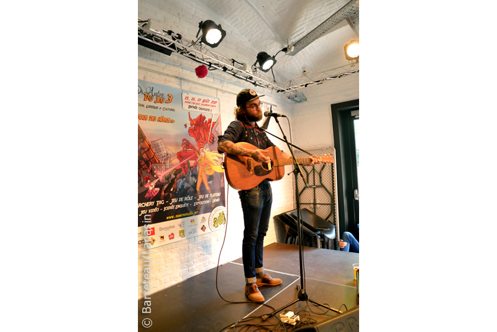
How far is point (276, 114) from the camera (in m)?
1.914
